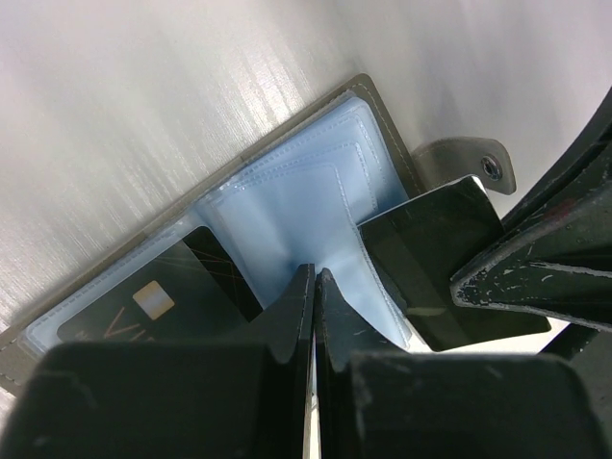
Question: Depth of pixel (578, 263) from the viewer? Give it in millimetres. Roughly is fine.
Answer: Roughly 121 millimeters

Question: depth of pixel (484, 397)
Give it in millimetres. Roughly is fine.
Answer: Roughly 31 millimeters

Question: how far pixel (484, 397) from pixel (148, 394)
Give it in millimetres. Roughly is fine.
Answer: Roughly 28 millimeters

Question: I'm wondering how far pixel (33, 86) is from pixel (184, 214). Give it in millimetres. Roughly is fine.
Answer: Roughly 57 millimeters

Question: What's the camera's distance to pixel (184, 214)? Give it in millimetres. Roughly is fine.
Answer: Roughly 131 millimeters

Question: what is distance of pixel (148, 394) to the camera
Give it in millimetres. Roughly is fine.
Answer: Roughly 31 millimeters

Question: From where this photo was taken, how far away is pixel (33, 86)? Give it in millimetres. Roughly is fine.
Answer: Roughly 111 millimeters

